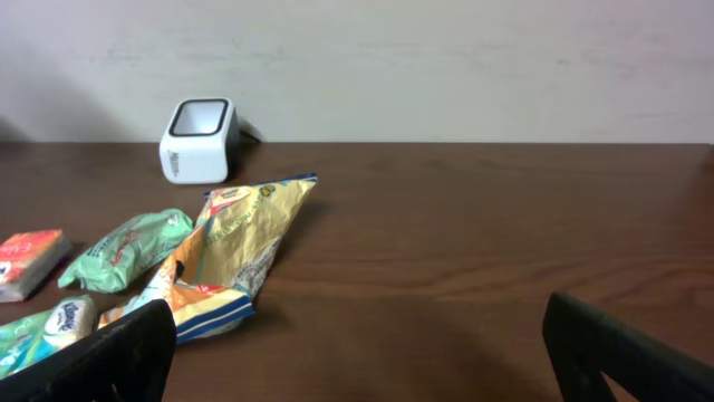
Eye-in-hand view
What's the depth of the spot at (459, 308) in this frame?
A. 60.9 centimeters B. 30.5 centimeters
B. 30.5 centimeters

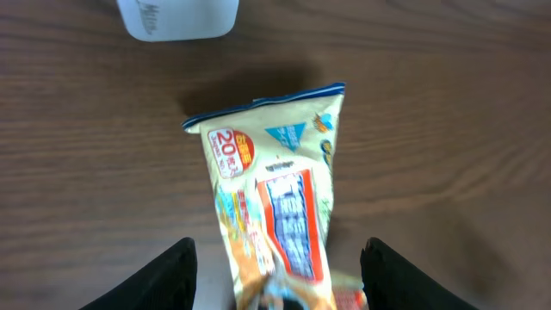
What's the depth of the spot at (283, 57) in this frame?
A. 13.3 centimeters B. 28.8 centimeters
B. 28.8 centimeters

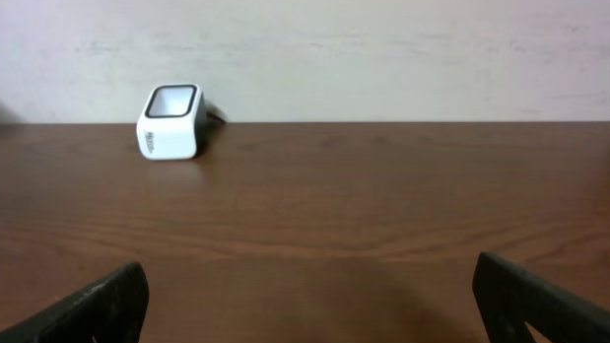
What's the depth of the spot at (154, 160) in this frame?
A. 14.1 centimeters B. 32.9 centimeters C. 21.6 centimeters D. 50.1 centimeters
D. 50.1 centimeters

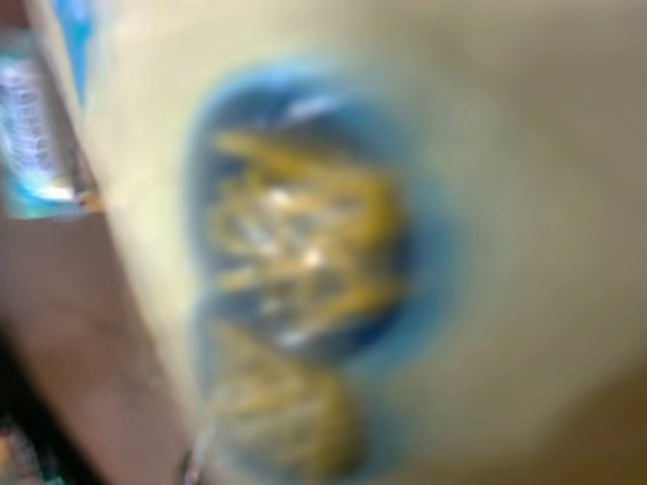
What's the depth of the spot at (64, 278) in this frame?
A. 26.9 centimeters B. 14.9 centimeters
A. 26.9 centimeters

